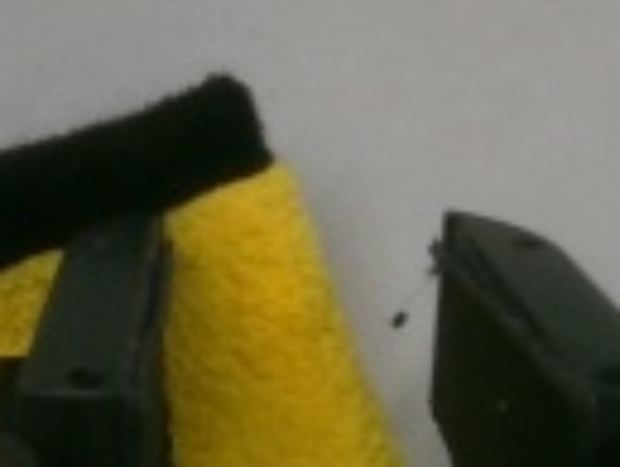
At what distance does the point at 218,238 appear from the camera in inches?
4.35

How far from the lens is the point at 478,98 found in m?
0.143

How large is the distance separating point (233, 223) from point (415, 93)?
4.1cm

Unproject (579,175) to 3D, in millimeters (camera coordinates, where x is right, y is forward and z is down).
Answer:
(34, 140, -7)

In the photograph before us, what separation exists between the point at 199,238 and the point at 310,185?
0.027 metres

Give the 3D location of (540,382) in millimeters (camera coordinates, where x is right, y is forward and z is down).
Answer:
(16, 78, 11)

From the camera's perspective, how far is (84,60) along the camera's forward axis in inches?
5.42

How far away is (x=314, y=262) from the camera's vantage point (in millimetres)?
118

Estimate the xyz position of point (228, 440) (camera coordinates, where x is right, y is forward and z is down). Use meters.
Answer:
(-0.008, 0.099, 0.020)

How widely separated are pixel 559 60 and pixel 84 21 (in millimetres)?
65

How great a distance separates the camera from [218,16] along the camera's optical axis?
143 mm

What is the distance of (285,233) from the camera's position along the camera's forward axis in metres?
0.117

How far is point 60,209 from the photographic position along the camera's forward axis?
0.353 ft

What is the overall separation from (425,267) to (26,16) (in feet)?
0.207

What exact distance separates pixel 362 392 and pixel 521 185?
0.047 meters

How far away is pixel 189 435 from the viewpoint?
9.9cm

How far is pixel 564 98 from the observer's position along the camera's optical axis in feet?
0.474
